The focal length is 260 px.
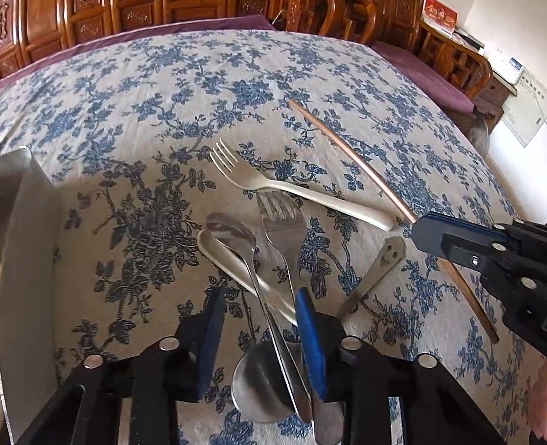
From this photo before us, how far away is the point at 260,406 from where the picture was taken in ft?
0.337

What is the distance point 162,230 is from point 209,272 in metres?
0.044

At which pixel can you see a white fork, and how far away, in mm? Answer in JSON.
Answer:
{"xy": [303, 195], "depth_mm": 190}

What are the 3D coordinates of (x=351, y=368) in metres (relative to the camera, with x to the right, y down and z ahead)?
(0.024, 0.044, 0.067)

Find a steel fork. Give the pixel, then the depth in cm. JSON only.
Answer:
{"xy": [282, 235], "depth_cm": 15.7}

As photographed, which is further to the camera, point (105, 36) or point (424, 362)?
point (105, 36)

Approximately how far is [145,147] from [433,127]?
1.234 feet

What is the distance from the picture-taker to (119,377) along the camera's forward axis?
6.0cm

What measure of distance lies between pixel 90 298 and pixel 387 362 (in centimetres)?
16.2

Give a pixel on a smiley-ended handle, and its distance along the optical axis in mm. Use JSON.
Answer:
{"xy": [381, 264], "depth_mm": 173}

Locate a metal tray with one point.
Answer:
[32, 247]

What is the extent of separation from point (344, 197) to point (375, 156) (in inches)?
2.95

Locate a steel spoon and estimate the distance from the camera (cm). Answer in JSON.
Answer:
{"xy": [257, 293], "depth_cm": 14.3}

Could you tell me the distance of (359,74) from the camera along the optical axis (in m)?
0.363

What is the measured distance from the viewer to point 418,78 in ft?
2.264

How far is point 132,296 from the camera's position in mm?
134

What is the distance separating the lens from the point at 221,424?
0.105 m

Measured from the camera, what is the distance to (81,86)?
255mm

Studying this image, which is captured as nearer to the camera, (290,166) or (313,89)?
(290,166)

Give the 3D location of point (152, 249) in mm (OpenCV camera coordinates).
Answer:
(-78, 17, 153)

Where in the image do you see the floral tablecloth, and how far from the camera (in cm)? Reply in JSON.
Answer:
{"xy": [177, 83], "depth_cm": 26.6}

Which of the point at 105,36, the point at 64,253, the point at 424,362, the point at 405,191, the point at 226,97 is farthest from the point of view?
the point at 105,36

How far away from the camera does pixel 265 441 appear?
0.103 meters
